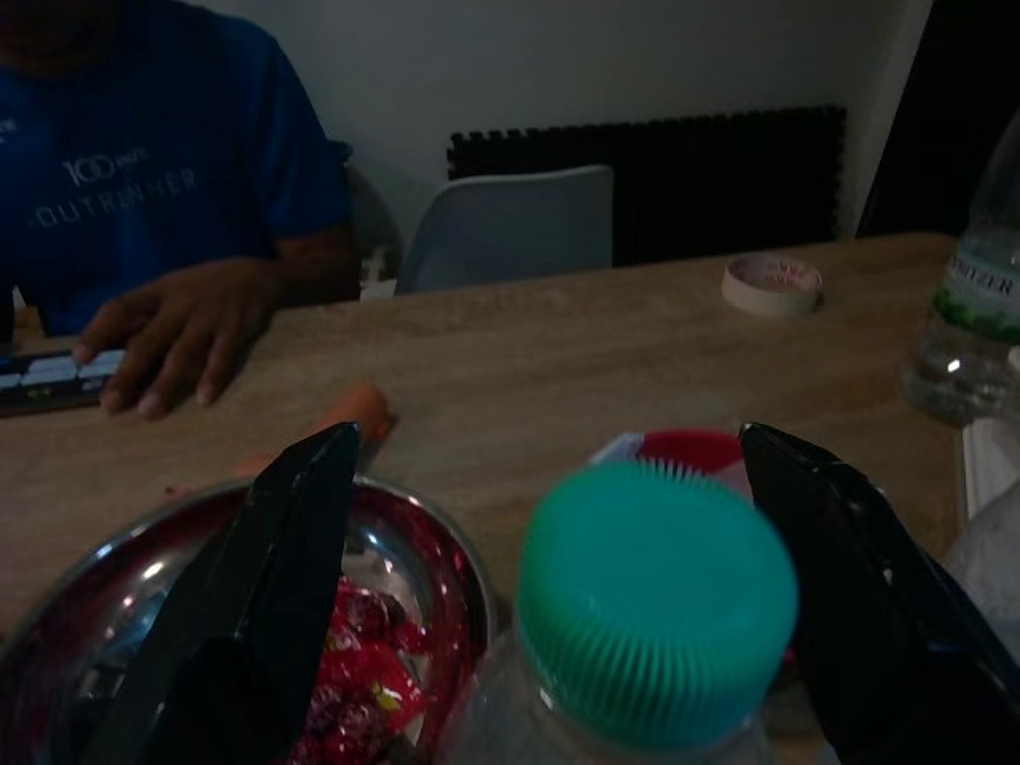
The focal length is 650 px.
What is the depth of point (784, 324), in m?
0.538
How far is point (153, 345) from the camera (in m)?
0.447
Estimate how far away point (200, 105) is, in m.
0.620
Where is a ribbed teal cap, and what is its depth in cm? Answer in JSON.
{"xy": [657, 593], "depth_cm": 6.3}
